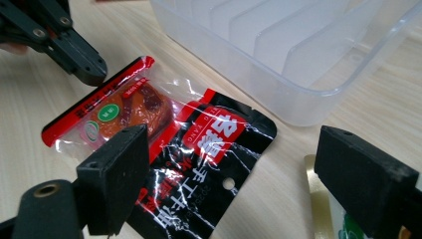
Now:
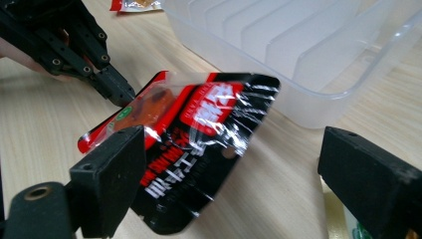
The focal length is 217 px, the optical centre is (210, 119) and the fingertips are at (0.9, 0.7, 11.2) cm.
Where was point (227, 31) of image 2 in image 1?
[214, 21]
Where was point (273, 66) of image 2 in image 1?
[262, 59]
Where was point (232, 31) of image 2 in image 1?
[219, 21]
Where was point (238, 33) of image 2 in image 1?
[226, 24]
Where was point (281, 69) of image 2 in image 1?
[270, 63]
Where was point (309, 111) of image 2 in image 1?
[297, 108]
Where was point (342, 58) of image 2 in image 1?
[330, 55]
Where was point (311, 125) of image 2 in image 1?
[298, 123]
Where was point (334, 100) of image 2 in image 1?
[325, 97]
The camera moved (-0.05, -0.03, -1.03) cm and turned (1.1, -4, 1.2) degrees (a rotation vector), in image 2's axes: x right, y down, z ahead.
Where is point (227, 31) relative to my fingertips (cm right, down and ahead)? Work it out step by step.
In image 1: (214, 21)
Lens distortion: small
With the camera's turn undone = (214, 21) rotated by (-1.1, 4, -1.2) degrees = (227, 25)
Shift in y = 25 − 31 = -6 px, too small to triangulate
Depth by eye ≈ 18.7 cm
Right of the camera = (x − centre x) × depth ÷ focal length = (227 − 210) × 18.7 ÷ 217 = 1.5 cm
Down from the camera = (y − centre y) × depth ÷ focal length = (31 − 119) × 18.7 ÷ 217 = -7.6 cm
From the fingertips = (right, down, depth) − fingertips = (1.5, -7.6, 18.7) − (0.9, 0.7, 11.2) = (0.6, -8.3, 7.5) cm
Would closing now pinch that exact spot? no
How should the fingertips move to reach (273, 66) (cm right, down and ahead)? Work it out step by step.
In image 1: (262, 59)
Lens distortion: small
With the camera's turn undone = (262, 59) rotated by (-1.1, 4, -1.2) degrees = (277, 61)
Shift in y = 61 − 66 = -5 px, too small to triangulate
Depth by eye ≈ 16.3 cm
Right of the camera = (x − centre x) × depth ÷ focal length = (273 − 210) × 16.3 ÷ 217 = 4.7 cm
Down from the camera = (y − centre y) × depth ÷ focal length = (66 − 119) × 16.3 ÷ 217 = -4.0 cm
From the fingertips = (right, down, depth) − fingertips = (4.7, -4.0, 16.3) − (0.9, 0.7, 11.2) = (3.8, -4.7, 5.1) cm
Would closing now pinch that exact spot? no
